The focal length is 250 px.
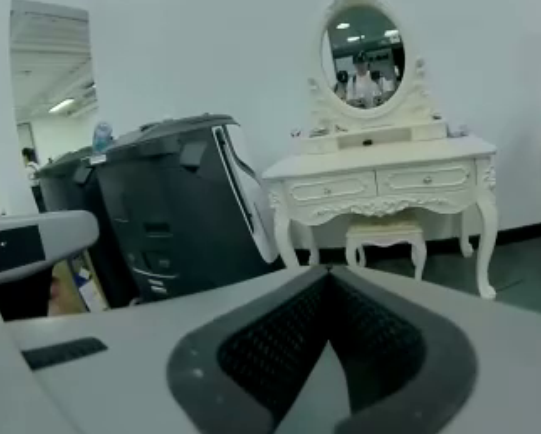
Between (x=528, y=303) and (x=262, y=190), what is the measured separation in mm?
1481

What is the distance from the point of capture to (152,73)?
1537 millimetres

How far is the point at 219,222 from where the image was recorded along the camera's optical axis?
1.100 meters

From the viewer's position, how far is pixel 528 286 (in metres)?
0.891

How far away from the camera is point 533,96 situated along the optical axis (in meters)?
0.774

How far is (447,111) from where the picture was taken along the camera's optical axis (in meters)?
1.001

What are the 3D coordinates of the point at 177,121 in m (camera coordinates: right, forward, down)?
(-0.410, 1.029, -0.383)

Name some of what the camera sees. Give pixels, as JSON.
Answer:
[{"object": "oval mirror", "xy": [362, 49]}]

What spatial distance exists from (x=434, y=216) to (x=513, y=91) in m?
0.838

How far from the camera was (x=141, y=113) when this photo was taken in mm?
1703

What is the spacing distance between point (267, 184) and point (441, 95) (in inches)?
38.44

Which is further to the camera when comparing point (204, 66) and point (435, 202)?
point (204, 66)

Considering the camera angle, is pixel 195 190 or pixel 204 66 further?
pixel 204 66

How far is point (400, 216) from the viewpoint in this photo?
111.8cm

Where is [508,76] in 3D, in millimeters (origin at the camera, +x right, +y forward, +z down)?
(1193, 791, -648)

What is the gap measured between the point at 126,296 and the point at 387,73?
204.4 centimetres

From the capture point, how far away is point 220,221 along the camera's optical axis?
1109 millimetres
